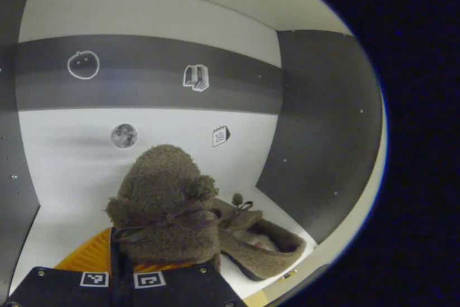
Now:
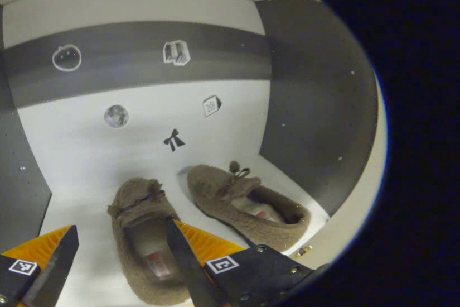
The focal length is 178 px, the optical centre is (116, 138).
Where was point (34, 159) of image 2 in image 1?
[27, 168]
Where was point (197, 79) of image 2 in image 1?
[211, 107]
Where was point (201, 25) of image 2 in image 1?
[223, 52]
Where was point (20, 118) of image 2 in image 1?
[20, 122]
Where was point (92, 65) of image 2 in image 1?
[109, 76]
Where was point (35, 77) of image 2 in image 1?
[45, 80]
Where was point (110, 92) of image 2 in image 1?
[121, 109]
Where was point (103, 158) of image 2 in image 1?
[101, 177]
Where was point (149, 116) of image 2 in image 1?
[158, 139]
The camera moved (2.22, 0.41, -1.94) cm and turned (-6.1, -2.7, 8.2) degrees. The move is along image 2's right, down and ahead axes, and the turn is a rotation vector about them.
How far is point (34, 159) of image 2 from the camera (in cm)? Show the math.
In image 1: (27, 168)
Lens distortion: too large to triangulate
Estimated depth ≈ 31.2 cm
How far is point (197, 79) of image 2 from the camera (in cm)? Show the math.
In image 1: (211, 107)
Lens distortion: too large to triangulate
Estimated depth ≈ 27.5 cm
